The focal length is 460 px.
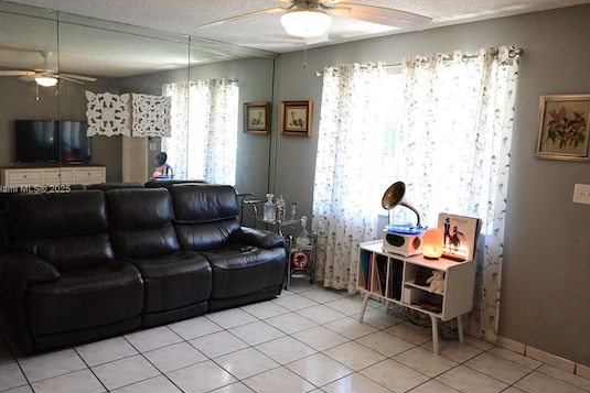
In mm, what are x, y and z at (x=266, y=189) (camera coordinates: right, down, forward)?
(-331, -77, 5262)

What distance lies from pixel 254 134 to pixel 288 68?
819 mm

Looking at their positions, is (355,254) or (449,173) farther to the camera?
(355,254)

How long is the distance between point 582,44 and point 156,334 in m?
3.51

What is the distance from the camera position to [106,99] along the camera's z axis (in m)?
3.96

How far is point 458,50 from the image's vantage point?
11.8 ft

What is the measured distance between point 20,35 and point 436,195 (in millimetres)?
3477

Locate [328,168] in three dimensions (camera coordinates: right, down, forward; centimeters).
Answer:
(33, -28, 458)

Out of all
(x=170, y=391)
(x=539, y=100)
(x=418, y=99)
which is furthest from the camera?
(x=418, y=99)

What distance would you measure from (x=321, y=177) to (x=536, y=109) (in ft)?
6.68

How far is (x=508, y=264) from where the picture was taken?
3.39 m

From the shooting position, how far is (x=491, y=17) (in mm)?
3364

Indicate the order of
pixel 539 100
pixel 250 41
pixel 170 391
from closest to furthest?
1. pixel 170 391
2. pixel 539 100
3. pixel 250 41

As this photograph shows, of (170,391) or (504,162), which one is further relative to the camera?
(504,162)

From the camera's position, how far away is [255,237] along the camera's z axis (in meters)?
4.23

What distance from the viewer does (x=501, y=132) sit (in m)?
3.36

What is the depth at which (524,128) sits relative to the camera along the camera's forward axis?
3284 mm

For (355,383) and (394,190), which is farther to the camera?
(394,190)

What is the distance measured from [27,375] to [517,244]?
3.31 metres

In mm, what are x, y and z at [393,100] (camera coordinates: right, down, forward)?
(895, -877, 4214)

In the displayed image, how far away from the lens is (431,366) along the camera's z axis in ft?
10.2

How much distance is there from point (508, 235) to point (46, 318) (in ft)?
10.5

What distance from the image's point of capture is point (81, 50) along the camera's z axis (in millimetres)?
3730
